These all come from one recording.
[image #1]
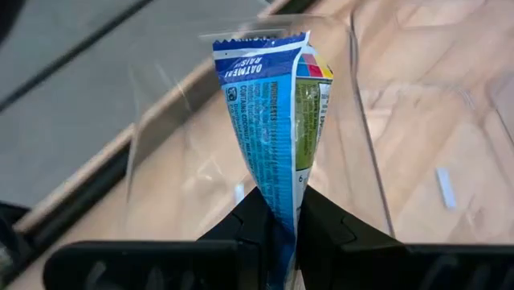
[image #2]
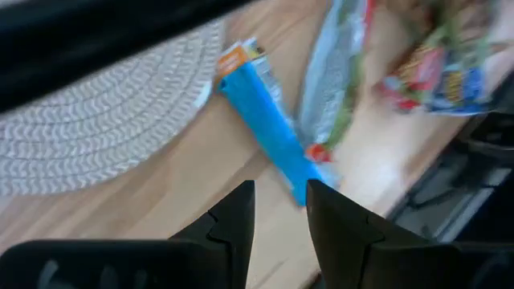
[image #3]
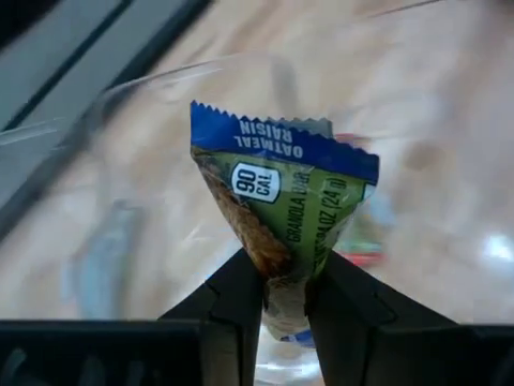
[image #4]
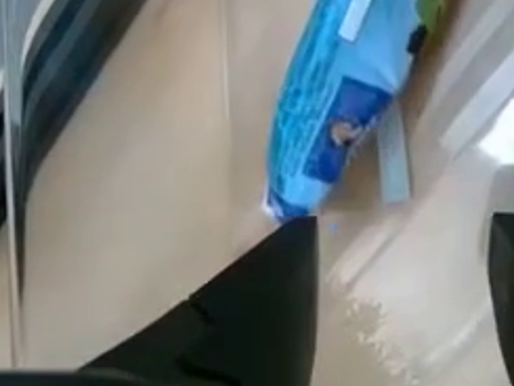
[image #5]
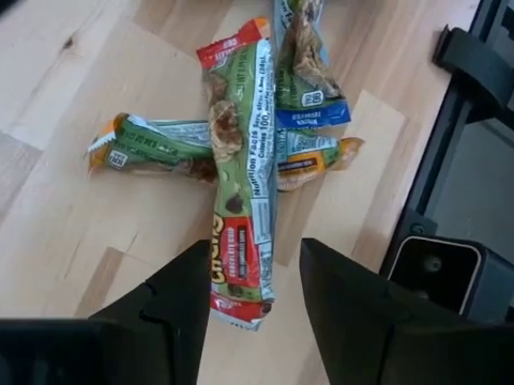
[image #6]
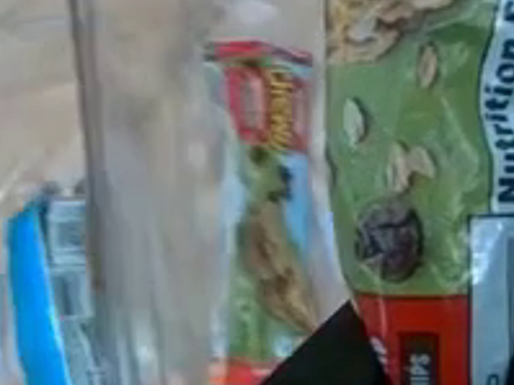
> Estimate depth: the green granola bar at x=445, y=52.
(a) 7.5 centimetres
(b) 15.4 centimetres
a
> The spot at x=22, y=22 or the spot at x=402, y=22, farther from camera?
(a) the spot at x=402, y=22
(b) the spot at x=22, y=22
b
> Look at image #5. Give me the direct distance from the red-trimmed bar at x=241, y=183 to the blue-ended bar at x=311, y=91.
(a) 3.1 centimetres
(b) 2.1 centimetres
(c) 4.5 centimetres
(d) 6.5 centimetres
d
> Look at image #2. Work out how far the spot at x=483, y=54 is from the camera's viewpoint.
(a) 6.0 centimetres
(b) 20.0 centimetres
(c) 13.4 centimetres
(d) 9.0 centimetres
b
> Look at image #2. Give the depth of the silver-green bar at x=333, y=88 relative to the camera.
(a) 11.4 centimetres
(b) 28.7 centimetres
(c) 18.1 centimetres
c
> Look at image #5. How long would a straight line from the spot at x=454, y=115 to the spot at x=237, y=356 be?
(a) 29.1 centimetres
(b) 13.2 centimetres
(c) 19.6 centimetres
c
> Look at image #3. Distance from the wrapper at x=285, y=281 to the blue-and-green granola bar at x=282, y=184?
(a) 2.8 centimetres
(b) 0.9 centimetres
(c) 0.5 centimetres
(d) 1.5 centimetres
a
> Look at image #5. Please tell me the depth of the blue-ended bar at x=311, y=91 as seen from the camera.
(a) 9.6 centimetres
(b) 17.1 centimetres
b
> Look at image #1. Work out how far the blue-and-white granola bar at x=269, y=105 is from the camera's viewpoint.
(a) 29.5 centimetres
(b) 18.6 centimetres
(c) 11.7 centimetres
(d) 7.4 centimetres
d
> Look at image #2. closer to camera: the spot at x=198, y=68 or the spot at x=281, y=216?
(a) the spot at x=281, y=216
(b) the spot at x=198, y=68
b
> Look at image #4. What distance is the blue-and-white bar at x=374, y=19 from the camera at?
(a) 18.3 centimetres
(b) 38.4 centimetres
a
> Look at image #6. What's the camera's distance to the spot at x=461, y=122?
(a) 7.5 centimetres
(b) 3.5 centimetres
a
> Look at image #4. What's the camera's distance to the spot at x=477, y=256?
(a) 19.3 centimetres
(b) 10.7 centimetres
a
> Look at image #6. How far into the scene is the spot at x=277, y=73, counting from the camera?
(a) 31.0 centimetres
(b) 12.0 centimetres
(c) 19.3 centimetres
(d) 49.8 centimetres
a
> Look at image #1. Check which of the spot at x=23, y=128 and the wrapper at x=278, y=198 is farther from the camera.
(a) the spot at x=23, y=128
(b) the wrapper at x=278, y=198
a
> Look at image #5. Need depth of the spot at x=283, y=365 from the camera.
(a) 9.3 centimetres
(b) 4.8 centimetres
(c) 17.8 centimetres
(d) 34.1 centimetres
c
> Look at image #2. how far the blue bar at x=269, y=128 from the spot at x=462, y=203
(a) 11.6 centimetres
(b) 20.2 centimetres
b
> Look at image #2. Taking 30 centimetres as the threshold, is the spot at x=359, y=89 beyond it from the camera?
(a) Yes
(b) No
b
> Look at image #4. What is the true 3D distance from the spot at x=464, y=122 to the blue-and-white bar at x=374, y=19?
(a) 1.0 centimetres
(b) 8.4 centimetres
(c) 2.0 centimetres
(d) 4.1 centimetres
d
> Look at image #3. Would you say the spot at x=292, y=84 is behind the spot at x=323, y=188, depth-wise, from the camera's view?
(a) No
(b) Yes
b
